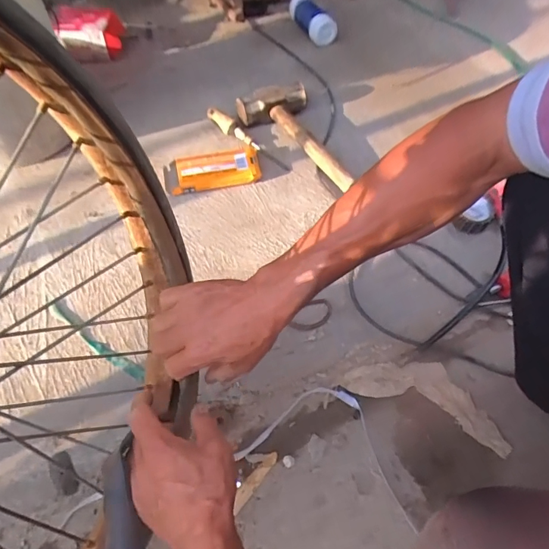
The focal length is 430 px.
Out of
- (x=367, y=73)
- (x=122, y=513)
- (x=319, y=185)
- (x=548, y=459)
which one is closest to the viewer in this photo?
(x=122, y=513)

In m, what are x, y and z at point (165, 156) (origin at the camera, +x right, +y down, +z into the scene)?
(-0.213, -0.229, 0.837)

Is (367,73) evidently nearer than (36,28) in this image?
No

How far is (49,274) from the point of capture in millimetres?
691

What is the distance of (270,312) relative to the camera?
40.3 centimetres

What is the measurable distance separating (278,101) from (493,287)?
534 millimetres

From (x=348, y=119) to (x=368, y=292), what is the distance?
40.4 cm

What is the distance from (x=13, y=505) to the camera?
54.8cm

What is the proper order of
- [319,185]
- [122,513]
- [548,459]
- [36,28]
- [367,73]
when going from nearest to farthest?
[36,28] → [122,513] → [548,459] → [319,185] → [367,73]

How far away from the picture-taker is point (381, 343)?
682mm

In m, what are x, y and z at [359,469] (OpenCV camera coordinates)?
(0.113, 0.261, 0.574)

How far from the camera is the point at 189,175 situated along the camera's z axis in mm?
784

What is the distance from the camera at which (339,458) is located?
584 millimetres

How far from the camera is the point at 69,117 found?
0.363 m

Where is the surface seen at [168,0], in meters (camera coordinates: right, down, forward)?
(-0.291, -0.754, 1.183)

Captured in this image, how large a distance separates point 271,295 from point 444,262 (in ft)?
1.518

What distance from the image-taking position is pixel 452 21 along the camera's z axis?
113.1cm

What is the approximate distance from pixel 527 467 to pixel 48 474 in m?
0.627

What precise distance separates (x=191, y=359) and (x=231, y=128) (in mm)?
583

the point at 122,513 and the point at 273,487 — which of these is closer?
the point at 122,513

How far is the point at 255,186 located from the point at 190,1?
28.35 inches

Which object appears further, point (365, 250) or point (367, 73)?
point (367, 73)

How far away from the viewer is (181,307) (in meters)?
0.425
